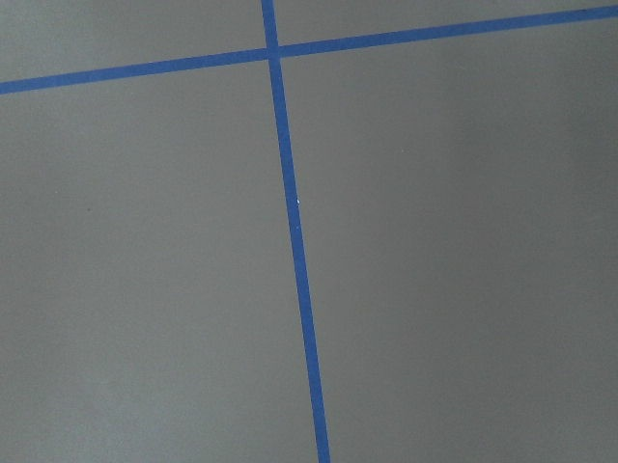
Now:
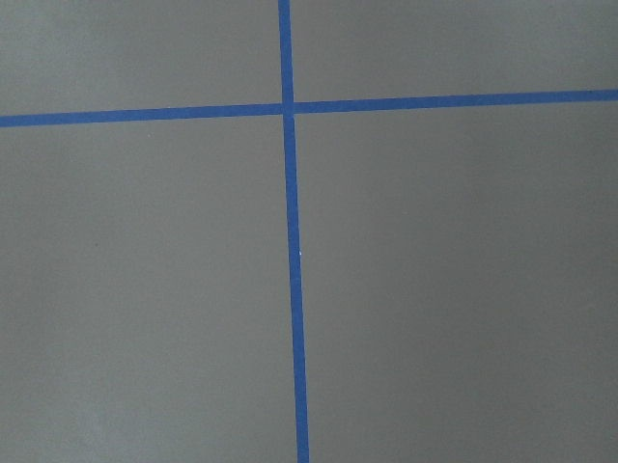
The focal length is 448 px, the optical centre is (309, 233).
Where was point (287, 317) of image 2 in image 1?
[290, 268]
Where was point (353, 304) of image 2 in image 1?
[356, 249]
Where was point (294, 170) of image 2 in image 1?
[284, 116]
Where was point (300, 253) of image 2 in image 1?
[298, 201]
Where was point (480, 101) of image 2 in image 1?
[470, 30]
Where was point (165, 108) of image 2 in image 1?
[146, 63]
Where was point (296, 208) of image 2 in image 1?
[290, 156]
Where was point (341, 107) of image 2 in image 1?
[328, 47]
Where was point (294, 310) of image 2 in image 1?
[296, 259]
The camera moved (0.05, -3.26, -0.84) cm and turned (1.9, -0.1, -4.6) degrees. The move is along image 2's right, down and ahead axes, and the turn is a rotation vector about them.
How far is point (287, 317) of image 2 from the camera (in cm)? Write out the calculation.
Same point in image 1: (290, 268)
Lens distortion: small
Corrected for the turn = (290, 268) rotated by (-1.9, 0.1, 4.6) degrees = (287, 281)
Parallax in y = 281 - 317 = -36 px
Pixels from centre = 281 - 233 = 48 px
Depth = (focal length * move down - pixels from centre * move ahead) / parallax = (448 * (-3.26) - 48 * (-0.84)) / (-36) = (-1460.48 - (-40.32)) / (-36) = -1420.16 / (-36) = 39.4 cm
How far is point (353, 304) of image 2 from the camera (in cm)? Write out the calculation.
Same point in image 1: (356, 249)
Lens distortion: small
Corrected for the turn = (356, 249) rotated by (-1.9, 0.1, 4.6) degrees = (355, 268)
Parallax in y = 268 - 304 = -36 px
Pixels from centre = 268 - 233 = 35 px
Depth = (focal length * move down - pixels from centre * move ahead) / parallax = (448 * (-3.26) - 35 * (-0.84)) / (-36) = (-1460.48 - (-29.4)) / (-36) = -1431.08 / (-36) = 39.8 cm
